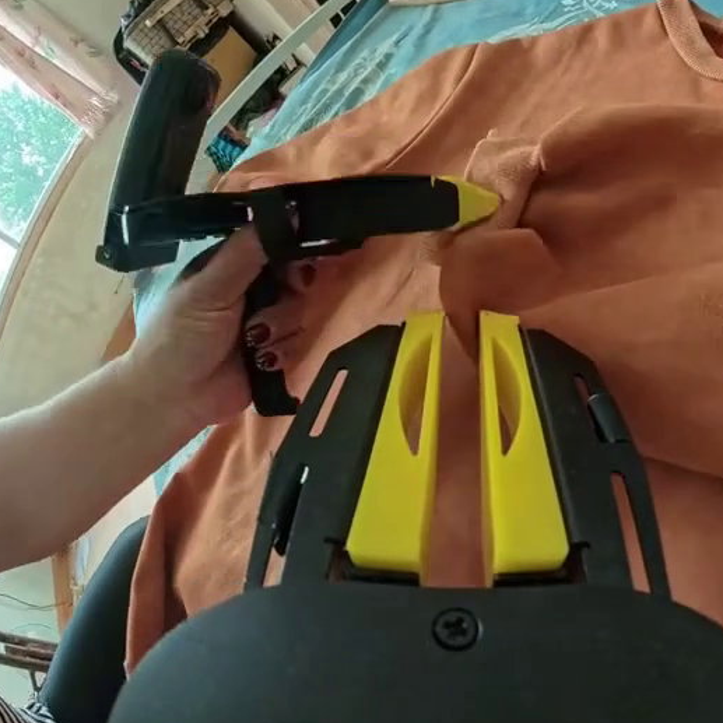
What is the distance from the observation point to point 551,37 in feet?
0.999

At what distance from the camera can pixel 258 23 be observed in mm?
1859

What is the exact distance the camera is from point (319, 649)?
48 mm

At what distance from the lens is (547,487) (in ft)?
0.219

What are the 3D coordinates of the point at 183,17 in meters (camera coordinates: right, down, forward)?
(-1.124, -1.813, 1.575)

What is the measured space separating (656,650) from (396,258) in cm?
34.6

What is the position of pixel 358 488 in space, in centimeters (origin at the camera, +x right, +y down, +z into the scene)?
(-0.1, 2.4, 7.5)

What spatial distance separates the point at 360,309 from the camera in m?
0.361

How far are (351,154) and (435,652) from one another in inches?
20.24

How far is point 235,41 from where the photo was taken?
1932mm

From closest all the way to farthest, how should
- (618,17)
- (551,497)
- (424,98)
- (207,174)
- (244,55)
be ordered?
(551,497) → (618,17) → (424,98) → (244,55) → (207,174)

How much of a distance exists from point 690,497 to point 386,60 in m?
0.774

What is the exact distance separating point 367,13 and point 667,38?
32.67 inches

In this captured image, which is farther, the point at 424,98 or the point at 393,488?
the point at 424,98

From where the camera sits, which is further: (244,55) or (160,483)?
(244,55)

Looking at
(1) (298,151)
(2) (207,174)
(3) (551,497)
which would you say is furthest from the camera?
(2) (207,174)

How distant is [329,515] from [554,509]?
0.136ft

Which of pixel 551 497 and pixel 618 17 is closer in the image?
pixel 551 497

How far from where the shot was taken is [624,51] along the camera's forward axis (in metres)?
0.247

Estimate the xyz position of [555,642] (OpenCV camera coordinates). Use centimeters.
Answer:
(2.4, 3.9, 4.1)

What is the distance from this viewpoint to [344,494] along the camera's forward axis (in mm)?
74

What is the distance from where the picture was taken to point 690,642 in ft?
0.113

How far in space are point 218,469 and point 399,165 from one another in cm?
37.0
